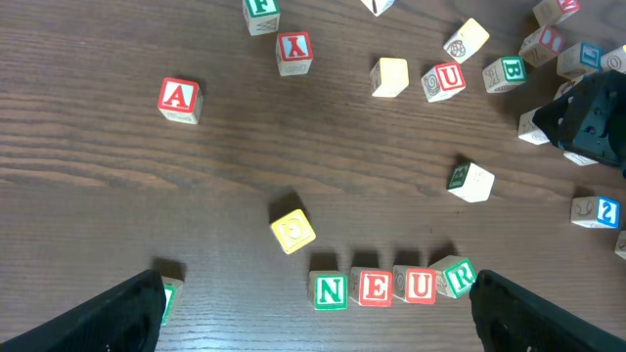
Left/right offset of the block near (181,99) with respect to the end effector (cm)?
Left 11.7 cm
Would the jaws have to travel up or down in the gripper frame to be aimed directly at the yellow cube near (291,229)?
Down
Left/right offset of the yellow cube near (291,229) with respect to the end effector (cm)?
Left 2.0 cm
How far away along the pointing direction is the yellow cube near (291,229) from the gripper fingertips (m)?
0.159 m
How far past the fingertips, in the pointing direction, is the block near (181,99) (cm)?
20.8 cm
